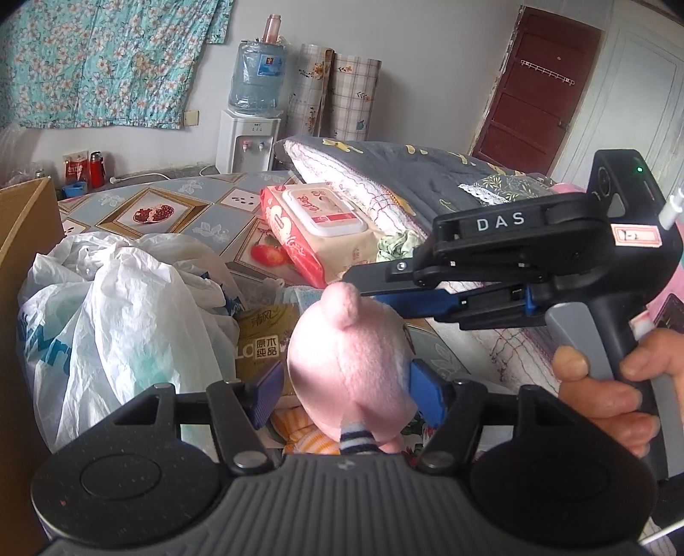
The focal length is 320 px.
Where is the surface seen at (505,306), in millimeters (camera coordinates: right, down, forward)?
(99, 9, 182)

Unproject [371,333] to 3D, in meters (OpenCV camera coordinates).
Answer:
(0.011, 0.018, 0.139)

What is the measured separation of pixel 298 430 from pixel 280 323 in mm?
78

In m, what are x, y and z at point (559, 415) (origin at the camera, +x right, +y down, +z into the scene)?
(0.060, 0.035, 0.071)

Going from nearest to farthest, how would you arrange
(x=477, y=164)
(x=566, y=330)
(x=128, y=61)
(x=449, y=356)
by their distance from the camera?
(x=566, y=330) < (x=449, y=356) < (x=477, y=164) < (x=128, y=61)

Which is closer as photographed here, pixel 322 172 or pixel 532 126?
pixel 322 172

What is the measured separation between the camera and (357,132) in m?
1.730

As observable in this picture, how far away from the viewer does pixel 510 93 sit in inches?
83.74

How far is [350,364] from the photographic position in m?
0.134

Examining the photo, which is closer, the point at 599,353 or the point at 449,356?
the point at 599,353

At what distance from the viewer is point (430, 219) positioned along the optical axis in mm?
447

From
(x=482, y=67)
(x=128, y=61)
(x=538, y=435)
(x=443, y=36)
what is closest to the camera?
(x=538, y=435)

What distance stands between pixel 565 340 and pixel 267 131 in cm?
164.6

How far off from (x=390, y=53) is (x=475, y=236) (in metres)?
2.124

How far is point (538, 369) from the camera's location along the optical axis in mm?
273

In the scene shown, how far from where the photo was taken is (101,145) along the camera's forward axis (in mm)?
1179

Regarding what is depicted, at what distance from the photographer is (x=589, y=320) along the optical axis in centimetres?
13.1

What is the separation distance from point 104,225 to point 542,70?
302.1 centimetres

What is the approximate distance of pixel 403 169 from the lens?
62.8cm

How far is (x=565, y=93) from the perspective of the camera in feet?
5.766

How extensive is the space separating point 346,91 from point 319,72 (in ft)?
0.647

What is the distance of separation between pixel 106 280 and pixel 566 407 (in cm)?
22.6

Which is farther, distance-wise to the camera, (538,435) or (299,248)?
(299,248)
